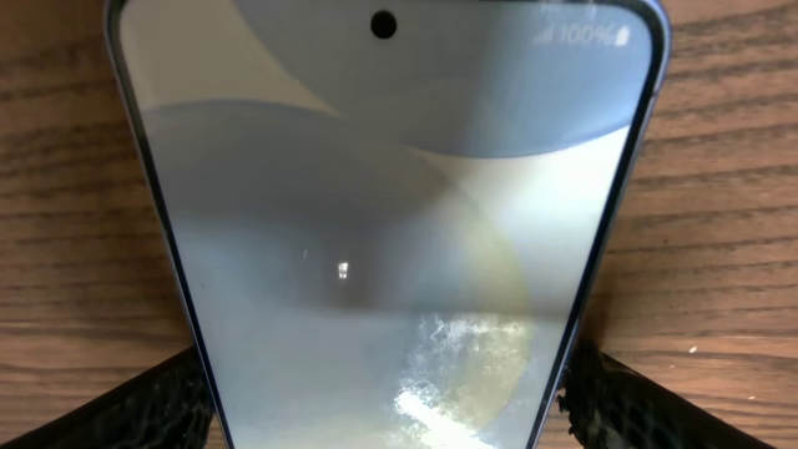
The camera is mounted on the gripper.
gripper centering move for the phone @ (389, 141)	Left by 0.1 cm, up by 5.6 cm
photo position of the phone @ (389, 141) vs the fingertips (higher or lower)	Higher
